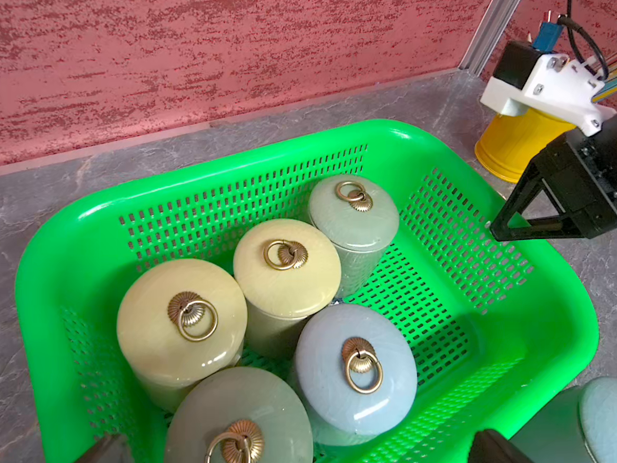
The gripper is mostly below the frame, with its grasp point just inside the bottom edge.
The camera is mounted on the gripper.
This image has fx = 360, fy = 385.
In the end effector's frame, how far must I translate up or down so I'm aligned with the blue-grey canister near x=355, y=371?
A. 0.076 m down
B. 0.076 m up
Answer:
A
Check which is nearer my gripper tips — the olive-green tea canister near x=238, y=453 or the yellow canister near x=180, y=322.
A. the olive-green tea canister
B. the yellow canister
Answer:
A
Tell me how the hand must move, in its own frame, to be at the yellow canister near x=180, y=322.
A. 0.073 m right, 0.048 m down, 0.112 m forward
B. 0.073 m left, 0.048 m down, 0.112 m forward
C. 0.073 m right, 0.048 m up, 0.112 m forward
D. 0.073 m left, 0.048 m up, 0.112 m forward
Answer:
B
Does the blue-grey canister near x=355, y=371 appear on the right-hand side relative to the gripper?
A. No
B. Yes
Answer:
B
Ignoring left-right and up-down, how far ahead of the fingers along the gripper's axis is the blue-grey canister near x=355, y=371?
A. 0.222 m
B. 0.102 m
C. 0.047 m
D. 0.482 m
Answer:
B
